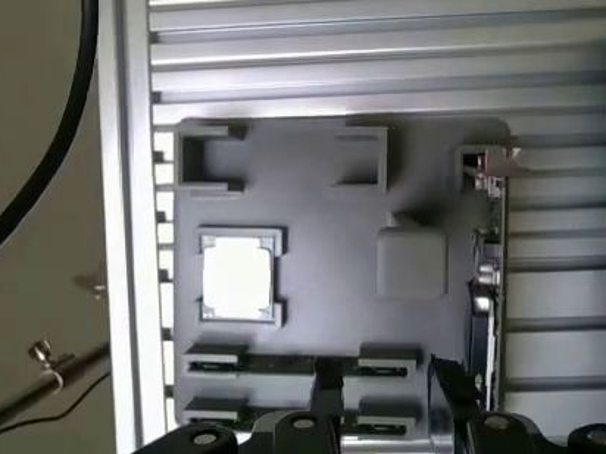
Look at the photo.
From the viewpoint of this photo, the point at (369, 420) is 35.9 cm away.
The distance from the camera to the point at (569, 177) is 35.9 cm.
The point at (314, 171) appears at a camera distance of 37.5 cm.
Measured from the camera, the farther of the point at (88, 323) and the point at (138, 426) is the point at (88, 323).
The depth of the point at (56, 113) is 132.1 cm.
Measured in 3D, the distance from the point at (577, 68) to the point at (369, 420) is 25.9 cm.
